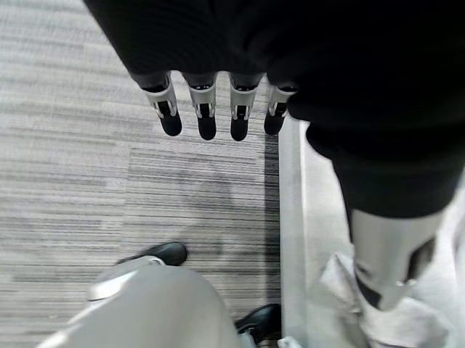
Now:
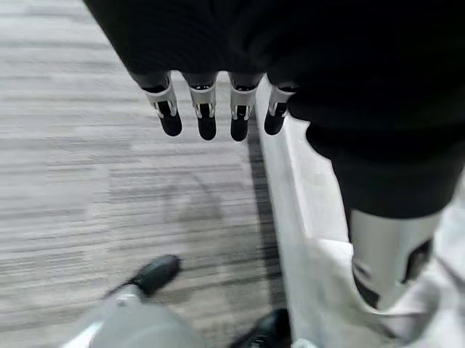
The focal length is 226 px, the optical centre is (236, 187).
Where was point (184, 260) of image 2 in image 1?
[191, 244]
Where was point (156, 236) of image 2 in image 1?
[167, 217]
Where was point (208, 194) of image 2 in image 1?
[221, 184]
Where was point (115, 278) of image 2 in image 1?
[126, 250]
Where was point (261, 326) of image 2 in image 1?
[255, 316]
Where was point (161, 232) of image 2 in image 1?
[172, 214]
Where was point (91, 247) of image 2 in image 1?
[107, 218]
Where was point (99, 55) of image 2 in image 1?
hidden
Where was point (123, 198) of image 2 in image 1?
[141, 177]
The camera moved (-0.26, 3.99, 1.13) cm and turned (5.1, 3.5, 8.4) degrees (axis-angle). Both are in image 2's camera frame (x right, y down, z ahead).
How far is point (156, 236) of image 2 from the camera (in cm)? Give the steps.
In image 1: (167, 217)
Lens distortion: small
With the camera's turn undone = (167, 217) rotated by (-5.1, -3.5, -8.4) degrees = (157, 250)
Parallax in y = 250 − 236 = 14 px
Pixels from centre = 250 − 187 = 63 px
Depth = (focal length × move down − pixels from centre × move ahead) / parallax = (226 × 3.99 − 63 × 1.13) / 14 = (901.74 − 71.19) / 14 = 830.55 / 14 = 59.3 cm
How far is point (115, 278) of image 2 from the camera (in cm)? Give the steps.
In image 1: (126, 250)
Lens distortion: small
With the camera's turn undone = (126, 250) rotated by (-5.1, -3.5, -8.4) degrees = (117, 292)
Parallax in y = 292 − 278 = 14 px
Pixels from centre = 292 − 187 = 105 px
Depth = (focal length × move down − pixels from centre × move ahead) / parallax = (226 × 3.99 − 105 × 1.13) / 14 = (901.74 − 118.65) / 14 = 783.09 / 14 = 55.9 cm
